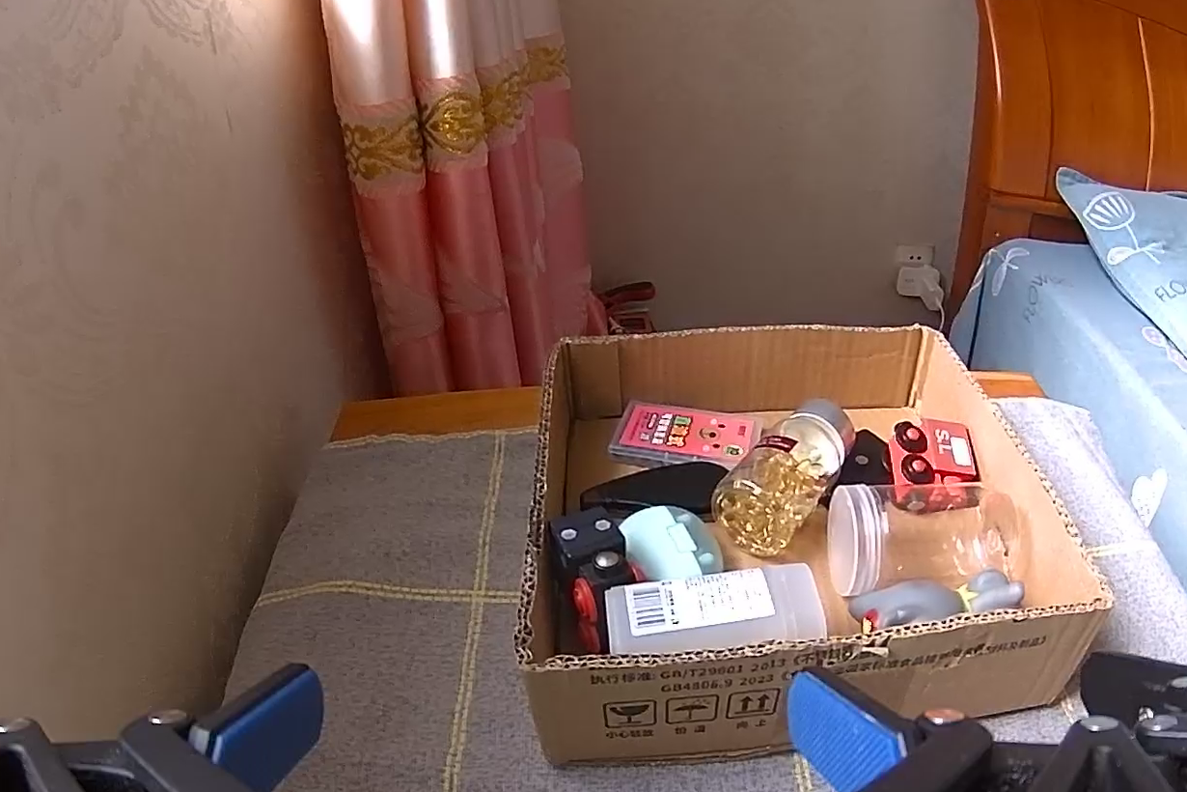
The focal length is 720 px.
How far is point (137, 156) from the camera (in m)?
0.30
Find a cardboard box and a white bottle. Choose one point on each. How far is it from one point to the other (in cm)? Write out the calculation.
Cardboard box: pixel (1007, 661), depth ≈ 24.9 cm
White bottle: pixel (755, 604), depth ≈ 26.1 cm
Difference in the image plane ≈ 11.5 cm
Depth difference = 26.1 - 24.9 = 1.2 cm
Total distance = √(difference in the image plane² + depth difference²) = √(11.5² + 1.2²) = 11.6 cm
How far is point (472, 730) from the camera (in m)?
0.32
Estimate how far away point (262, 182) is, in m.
0.45
